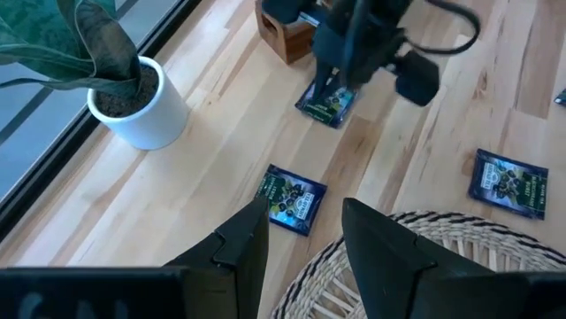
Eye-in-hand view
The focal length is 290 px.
(1) How far away does the spot at pixel [187, 205] sit from the point where this was shot? Use cm. Roughly is fine.
Solution: 35cm.
(2) Tell me the distance from the camera to the spot at pixel [445, 213]. Use cm. Roughly is fine.
Solution: 32cm.
(3) need distance the spot at pixel [283, 52] to the spot at pixel [445, 213]
Use cm. Roughly is fine.
Solution: 29cm.
(4) i need the depth for the spot at pixel [301, 93]
Use cm. Roughly is fine.
Solution: 40cm.
(5) Pick the nearer of the spot at pixel [283, 52] and the spot at pixel [527, 260].
Solution: The spot at pixel [527, 260].
(6) How far off is the spot at pixel [507, 231] from whoever took this picture? Use cm. Roughly is fine.
Solution: 30cm.
(7) is the camera less than 77cm away from the spot at pixel [261, 122]
Return a boolean.
Solution: True
